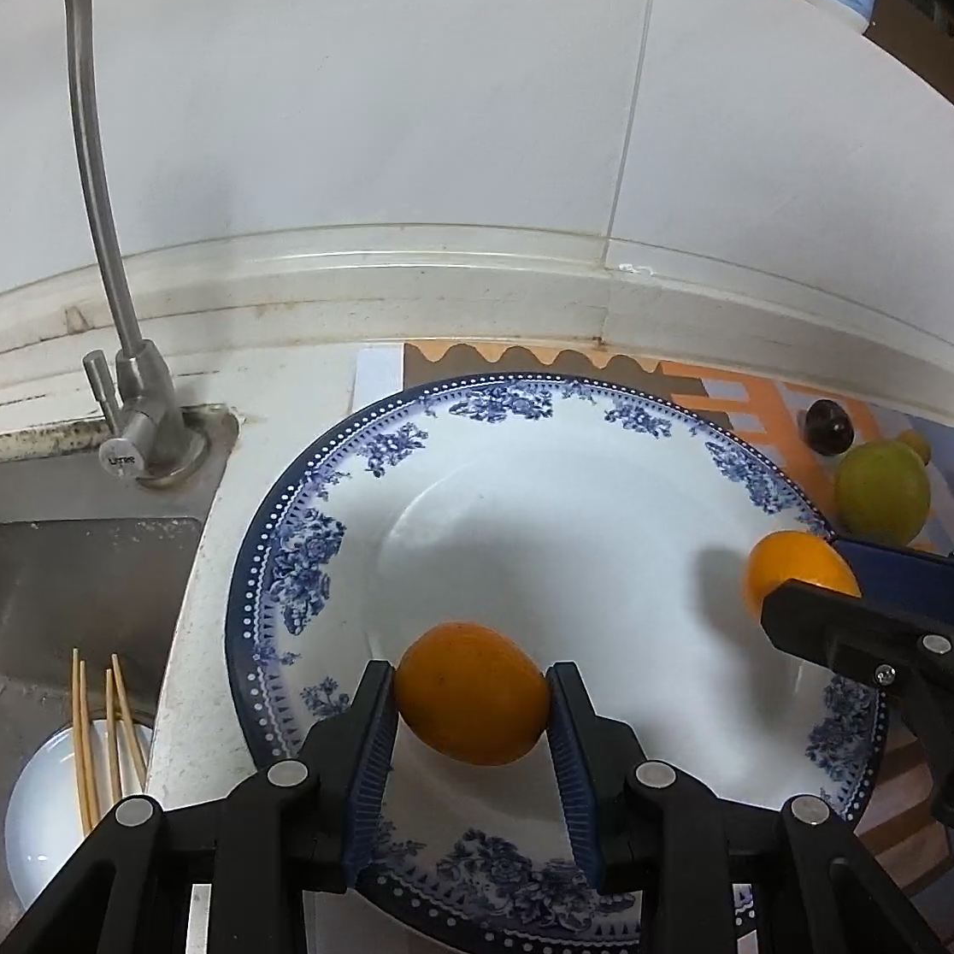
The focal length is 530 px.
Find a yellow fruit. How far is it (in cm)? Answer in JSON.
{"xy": [469, 693], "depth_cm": 10.5}
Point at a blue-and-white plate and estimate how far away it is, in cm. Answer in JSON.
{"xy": [588, 520], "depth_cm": 18.1}
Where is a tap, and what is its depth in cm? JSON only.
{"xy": [151, 446], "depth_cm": 17.7}
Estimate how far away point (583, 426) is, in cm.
21.0
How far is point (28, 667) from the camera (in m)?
0.215
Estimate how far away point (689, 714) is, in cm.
13.6
